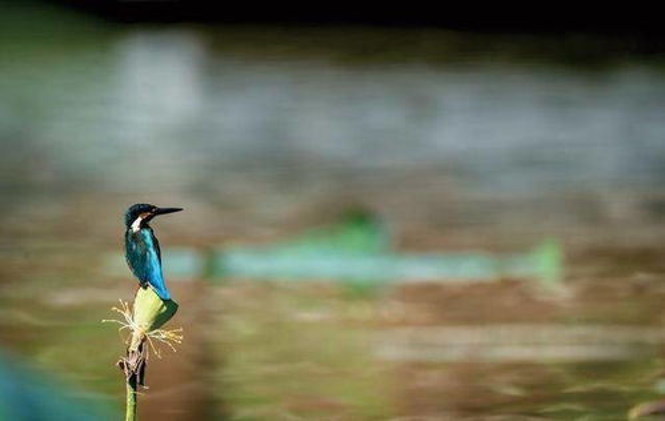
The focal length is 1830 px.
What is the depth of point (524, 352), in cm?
328.8
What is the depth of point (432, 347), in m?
3.292
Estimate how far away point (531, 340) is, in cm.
331.0
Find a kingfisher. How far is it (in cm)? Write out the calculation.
Pixel: (145, 247)
Edges: (139, 204), (161, 299)
Size in the image = sqrt((161 - 139)^2 + (299 - 204)^2) = 98 px
Actual size ≈ 12.5 cm
Depth = focal length * actual size / size in the image = 1830 * 12.5 / 98 = 233.4 cm
